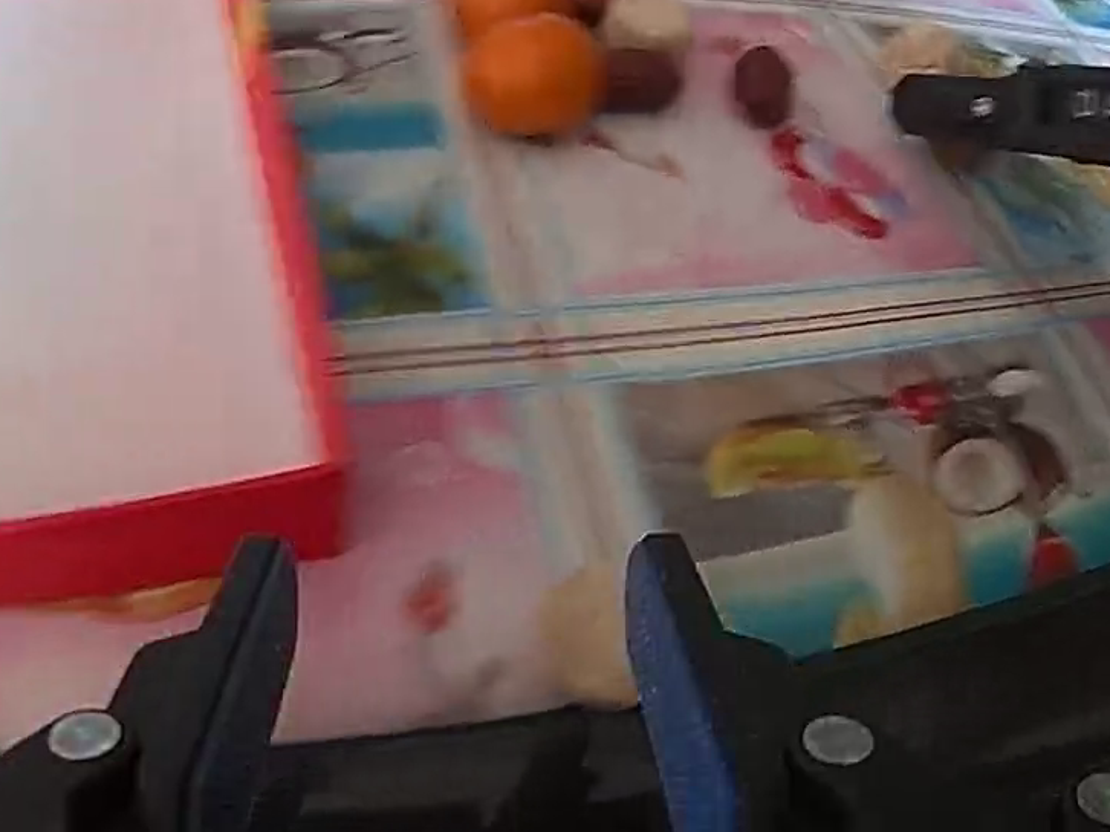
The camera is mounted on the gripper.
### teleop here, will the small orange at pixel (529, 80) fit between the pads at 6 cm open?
yes

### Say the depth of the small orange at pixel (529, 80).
That's 22.6 cm.

